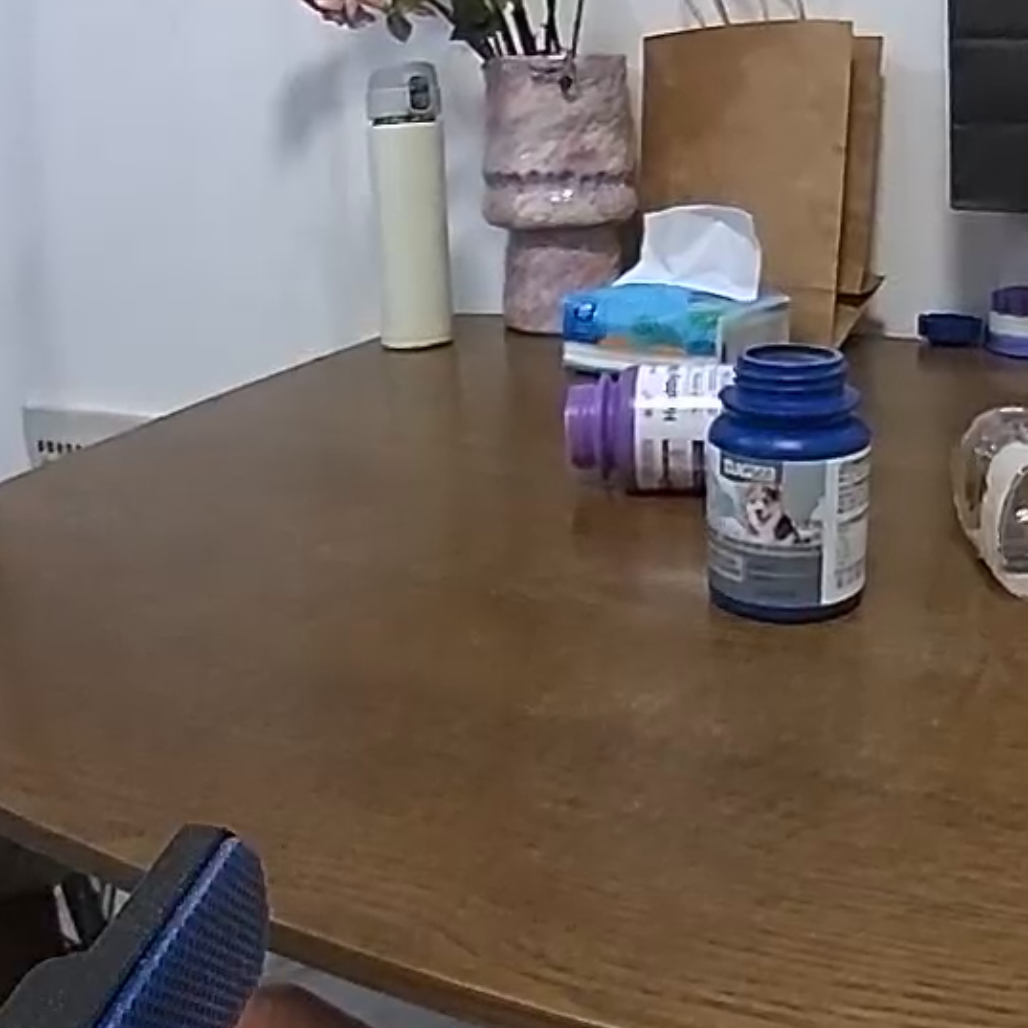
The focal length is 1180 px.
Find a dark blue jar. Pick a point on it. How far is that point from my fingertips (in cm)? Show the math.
Where the fingertips would meet: pixel (681, 835), depth ≈ 12.9 cm
Dark blue jar: pixel (787, 443), depth ≈ 42.8 cm
Ahead = object depth - fingertip depth = 42.8 - 12.9 = 29.9 cm
Right of the fingertips ≈ 4.1 cm
Down from the fingertips ≈ -6.1 cm
Distance = sqrt(ahead^2 + right^2 + down^2) = sqrt(29.9^2 + 4.1^2 + (-6.1)^2) = 30.8 cm
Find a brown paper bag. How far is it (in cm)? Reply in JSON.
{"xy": [766, 113], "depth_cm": 88.8}
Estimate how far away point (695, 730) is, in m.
0.374
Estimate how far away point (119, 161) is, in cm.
126.4
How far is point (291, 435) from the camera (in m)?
0.713
